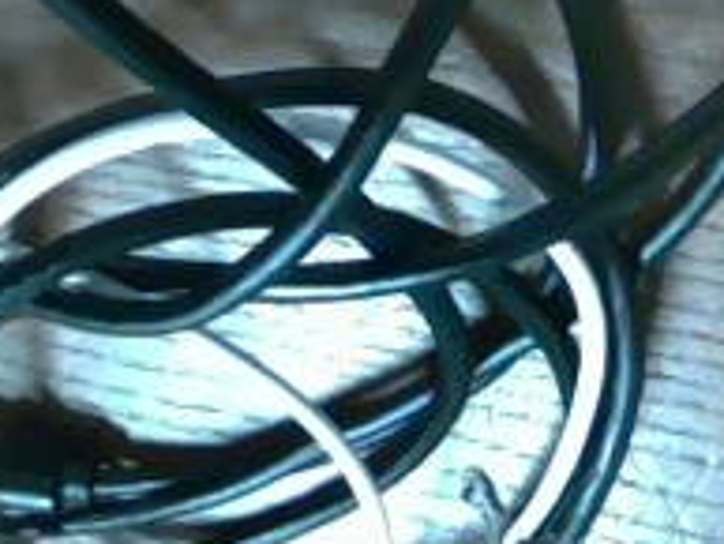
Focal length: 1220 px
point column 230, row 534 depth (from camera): 20 centimetres
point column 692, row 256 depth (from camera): 17 centimetres
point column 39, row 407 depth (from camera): 21 centimetres
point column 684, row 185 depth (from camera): 17 centimetres
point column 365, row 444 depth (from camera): 19 centimetres
